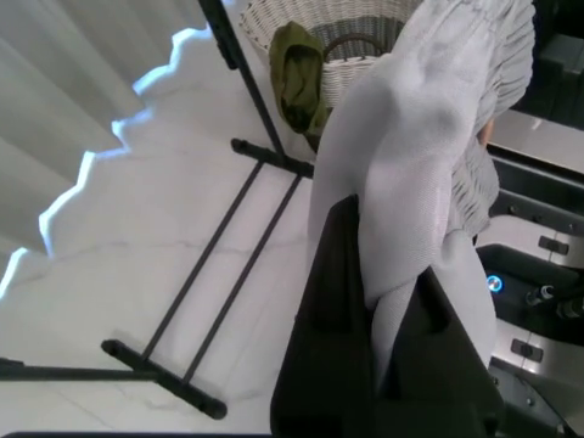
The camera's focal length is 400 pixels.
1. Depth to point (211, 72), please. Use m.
It's roughly 1.53 meters from the lens.
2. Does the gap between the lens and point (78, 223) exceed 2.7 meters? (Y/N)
N
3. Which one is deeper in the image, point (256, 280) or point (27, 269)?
Point (27, 269), it's more distant.
